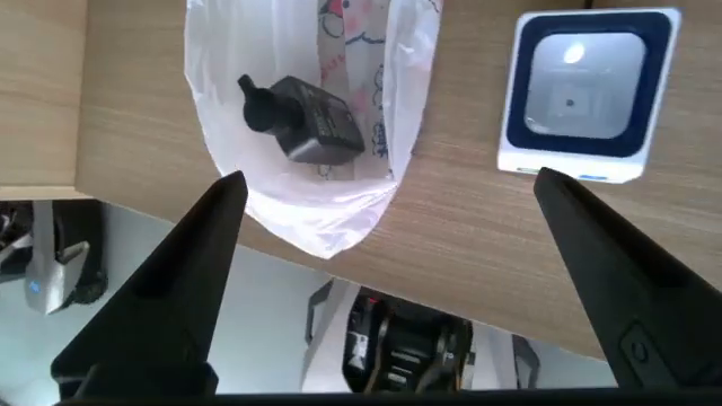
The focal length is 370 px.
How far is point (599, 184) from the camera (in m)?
0.282
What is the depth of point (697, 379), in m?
0.067
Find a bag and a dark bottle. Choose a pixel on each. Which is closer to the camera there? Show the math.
Bag: at (354, 45), depth ≈ 35.6 cm
Dark bottle: at (291, 111), depth ≈ 27.5 cm
Compare the depths: 27.5 < 35.6
Answer: dark bottle
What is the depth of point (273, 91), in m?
0.275
